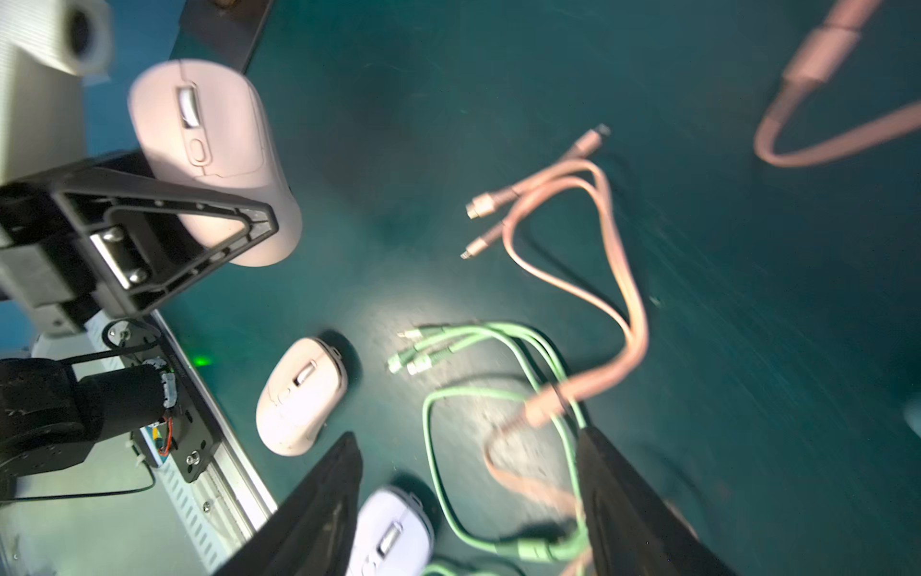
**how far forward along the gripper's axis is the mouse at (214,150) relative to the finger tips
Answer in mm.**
99

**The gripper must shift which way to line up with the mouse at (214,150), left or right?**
left

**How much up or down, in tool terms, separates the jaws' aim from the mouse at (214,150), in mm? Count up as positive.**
+66

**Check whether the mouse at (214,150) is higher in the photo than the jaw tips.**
yes

